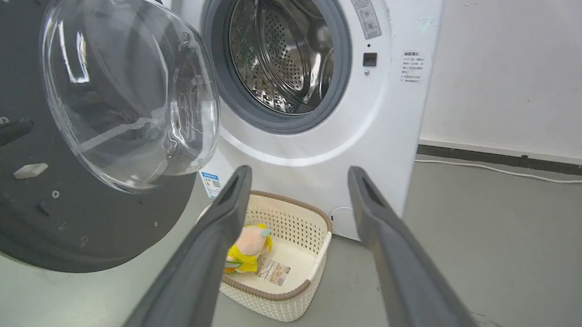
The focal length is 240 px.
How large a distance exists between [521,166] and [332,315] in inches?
34.60

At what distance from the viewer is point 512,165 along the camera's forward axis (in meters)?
0.863

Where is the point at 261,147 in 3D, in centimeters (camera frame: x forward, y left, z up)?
(62.7, 7.8, 4.3)

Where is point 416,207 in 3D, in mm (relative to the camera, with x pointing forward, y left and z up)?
(762, -398, -141)

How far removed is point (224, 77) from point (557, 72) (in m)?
0.971

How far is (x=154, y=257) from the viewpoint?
70.9cm

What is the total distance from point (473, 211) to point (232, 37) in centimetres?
84.8

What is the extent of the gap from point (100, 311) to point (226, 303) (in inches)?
12.76

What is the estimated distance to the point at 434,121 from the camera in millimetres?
909

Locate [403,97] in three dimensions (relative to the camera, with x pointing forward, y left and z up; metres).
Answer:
(0.398, -0.188, 0.110)

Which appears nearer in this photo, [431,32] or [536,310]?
[431,32]

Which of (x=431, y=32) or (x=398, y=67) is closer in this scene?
(x=431, y=32)

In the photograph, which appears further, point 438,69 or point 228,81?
point 438,69

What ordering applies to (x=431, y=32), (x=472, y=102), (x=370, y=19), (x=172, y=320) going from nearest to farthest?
(x=172, y=320), (x=431, y=32), (x=370, y=19), (x=472, y=102)

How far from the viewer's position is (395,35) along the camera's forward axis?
14.06 inches

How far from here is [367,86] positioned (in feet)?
1.426

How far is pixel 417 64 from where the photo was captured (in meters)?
0.364

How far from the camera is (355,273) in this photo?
604 mm

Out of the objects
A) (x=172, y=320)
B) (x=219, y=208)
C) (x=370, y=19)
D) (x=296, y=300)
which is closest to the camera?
(x=172, y=320)

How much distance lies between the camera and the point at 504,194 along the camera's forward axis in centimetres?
76.2

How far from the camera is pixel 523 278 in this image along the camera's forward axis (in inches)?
21.16

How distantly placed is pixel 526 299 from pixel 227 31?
90.4cm

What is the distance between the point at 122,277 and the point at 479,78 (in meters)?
1.250
